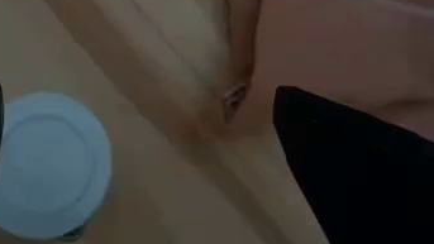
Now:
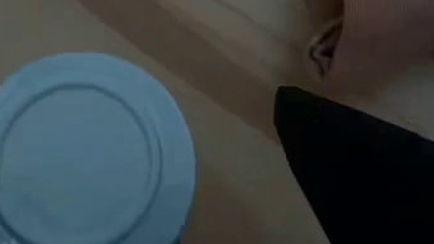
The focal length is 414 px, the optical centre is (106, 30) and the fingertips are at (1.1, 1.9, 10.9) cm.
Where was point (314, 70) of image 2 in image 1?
[222, 115]
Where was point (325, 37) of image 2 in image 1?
[235, 93]
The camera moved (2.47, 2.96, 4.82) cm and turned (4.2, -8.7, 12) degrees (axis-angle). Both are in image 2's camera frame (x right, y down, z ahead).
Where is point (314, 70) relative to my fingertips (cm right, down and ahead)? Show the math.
In image 1: (222, 115)
Lens distortion: small
Without the rotation = (222, 115) rotated by (-4.2, 8.7, -12) degrees = (316, 118)
Parallax in y = 118 - 70 = 48 px
Pixels from centre = 118 - 30 = 88 px
Depth = (focal length × move down - pixels from centre × move ahead) / parallax = (414 × 2.96 - 88 × 4.82) / 48 = (1225.44 - 424.16) / 48 = 801.28 / 48 = 16.7 cm
Right of the camera = (x - centre x) × depth / focal length = (314 - 106) × 16.7 / 414 = 8.4 cm
Down from the camera = (y - centre y) × depth / focal length = (70 - 30) × 16.7 / 414 = 1.6 cm
From the fingertips = (right, down, depth) - fingertips = (8.4, 1.6, 16.7) - (1.1, 1.9, 10.9) = (7.3, -0.3, 5.8) cm
Between the fingers? no
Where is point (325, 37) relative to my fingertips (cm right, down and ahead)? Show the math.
In image 1: (235, 93)
Lens distortion: small
Without the rotation = (235, 93) rotated by (-4.2, 8.7, -12) degrees = (324, 92)
Parallax in y = 92 - 37 = 55 px
Pixels from centre = 92 - 30 = 62 px
Depth = (focal length × move down - pixels from centre × move ahead) / parallax = (414 × 2.96 - 62 × 4.82) / 55 = (1225.44 - 298.84) / 55 = 926.6 / 55 = 16.8 cm
Right of the camera = (x - centre x) × depth / focal length = (325 - 106) × 16.8 / 414 = 8.9 cm
Down from the camera = (y - centre y) × depth / focal length = (37 - 30) × 16.8 / 414 = 0.3 cm
From the fingertips = (right, down, depth) - fingertips = (8.9, 0.3, 16.8) - (1.1, 1.9, 10.9) = (7.8, -1.6, 5.9) cm
Between the fingers? no
